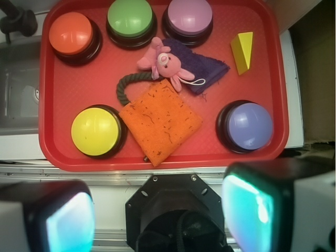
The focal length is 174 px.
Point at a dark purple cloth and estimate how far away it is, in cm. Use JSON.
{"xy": [202, 68], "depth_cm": 27.2}
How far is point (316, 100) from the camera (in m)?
0.281
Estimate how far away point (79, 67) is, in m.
0.288
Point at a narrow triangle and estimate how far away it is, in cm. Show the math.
Pixel: (244, 50)
Edge pixels: (239, 74), (242, 32)
Size in pixels = sqrt((242 - 239)^2 + (74 - 32)^2) = 42 px
True size: about 6.6 cm
Distance from the camera = focal length * true size / size in pixels = 174 * 6.6 / 42 = 27.3 cm
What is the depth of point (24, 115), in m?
0.288
